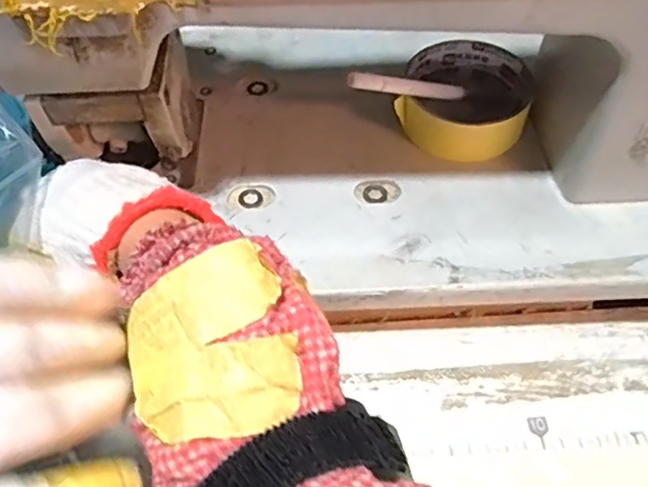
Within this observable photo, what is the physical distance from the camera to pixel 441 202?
1.172ft

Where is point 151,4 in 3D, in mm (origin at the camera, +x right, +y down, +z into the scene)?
(-71, -99, 250)

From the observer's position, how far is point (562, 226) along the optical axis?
0.344 metres

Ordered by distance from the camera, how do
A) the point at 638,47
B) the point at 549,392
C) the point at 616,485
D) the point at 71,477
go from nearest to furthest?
the point at 71,477 < the point at 638,47 < the point at 616,485 < the point at 549,392

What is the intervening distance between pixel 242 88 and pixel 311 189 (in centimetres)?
10.5

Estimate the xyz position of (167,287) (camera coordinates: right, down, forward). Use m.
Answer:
(-0.053, 0.015, 0.205)

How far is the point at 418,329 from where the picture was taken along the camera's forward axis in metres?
0.367

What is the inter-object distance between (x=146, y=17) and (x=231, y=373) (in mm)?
158

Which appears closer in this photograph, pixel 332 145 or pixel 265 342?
pixel 265 342

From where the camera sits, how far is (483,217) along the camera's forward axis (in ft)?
1.149

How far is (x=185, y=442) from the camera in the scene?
18.7cm

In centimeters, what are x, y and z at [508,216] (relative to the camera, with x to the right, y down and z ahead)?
(10.7, -1.6, 35.1)

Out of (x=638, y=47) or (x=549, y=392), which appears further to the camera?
(x=549, y=392)

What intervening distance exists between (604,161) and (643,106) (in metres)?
0.040

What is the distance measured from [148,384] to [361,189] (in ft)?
0.652

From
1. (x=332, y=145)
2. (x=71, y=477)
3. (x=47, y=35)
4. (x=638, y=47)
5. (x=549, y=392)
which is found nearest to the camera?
(x=71, y=477)

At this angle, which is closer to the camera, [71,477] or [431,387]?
[71,477]

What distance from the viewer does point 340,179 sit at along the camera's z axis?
1.212ft

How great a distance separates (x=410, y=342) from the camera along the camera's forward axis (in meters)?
0.362

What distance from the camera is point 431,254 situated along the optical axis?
33.4 centimetres

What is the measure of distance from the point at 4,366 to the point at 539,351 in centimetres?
29.0

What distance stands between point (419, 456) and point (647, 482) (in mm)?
118

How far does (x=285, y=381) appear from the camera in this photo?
0.191 m
